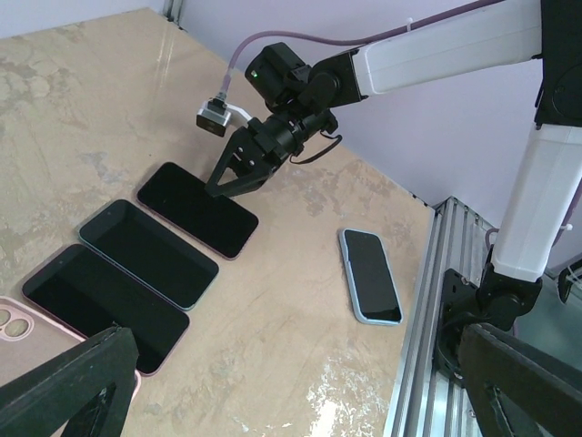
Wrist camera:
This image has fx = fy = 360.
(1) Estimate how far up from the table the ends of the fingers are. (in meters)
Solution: 0.286 meters
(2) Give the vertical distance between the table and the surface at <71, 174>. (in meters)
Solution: 0.000 meters
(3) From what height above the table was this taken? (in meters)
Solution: 0.372 meters
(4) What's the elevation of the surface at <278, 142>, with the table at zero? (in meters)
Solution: 0.114 meters
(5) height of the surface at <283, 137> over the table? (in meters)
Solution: 0.113 meters
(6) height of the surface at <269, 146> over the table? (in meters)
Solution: 0.111 meters
